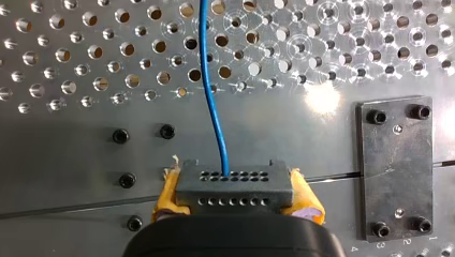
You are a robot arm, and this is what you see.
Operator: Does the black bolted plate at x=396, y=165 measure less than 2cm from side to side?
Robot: nope
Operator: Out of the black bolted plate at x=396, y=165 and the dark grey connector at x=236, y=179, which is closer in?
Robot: dark grey connector
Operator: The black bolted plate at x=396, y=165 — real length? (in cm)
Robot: 10
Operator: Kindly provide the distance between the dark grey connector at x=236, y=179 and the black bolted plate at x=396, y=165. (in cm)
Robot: 15
